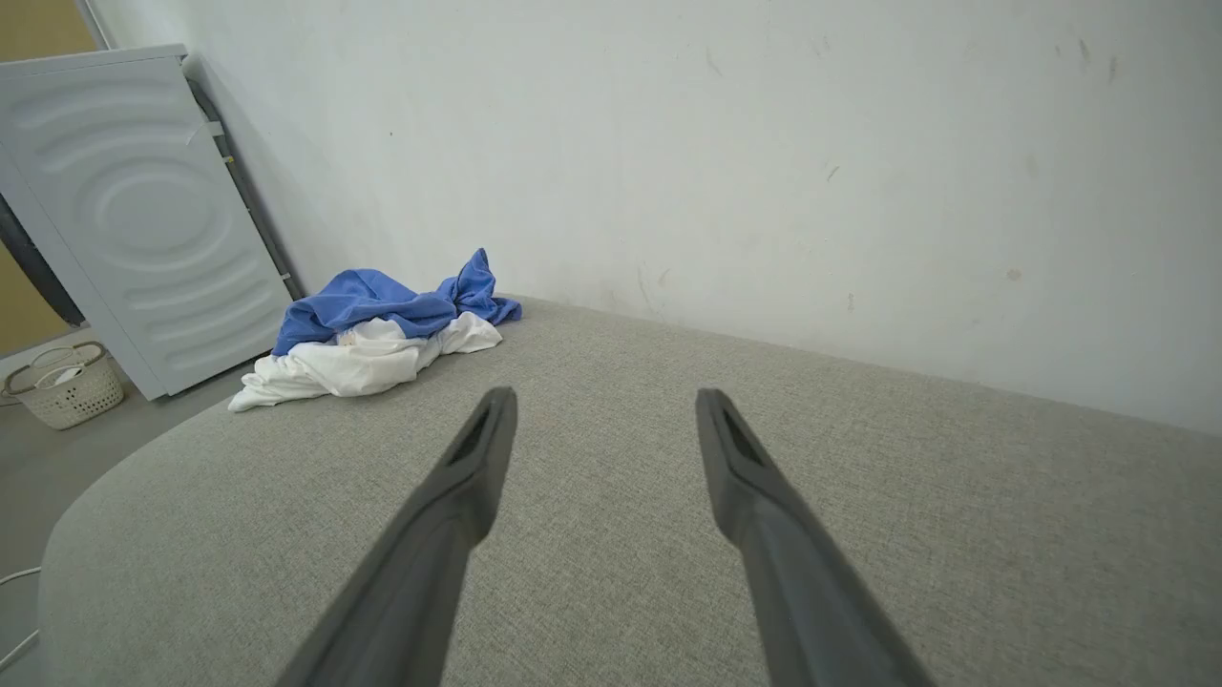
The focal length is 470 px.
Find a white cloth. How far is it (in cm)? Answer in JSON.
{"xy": [375, 359], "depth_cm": 38.6}
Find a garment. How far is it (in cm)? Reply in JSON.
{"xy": [328, 308], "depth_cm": 41.1}
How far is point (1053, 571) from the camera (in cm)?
19.1
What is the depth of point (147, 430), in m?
1.27
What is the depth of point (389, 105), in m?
0.82
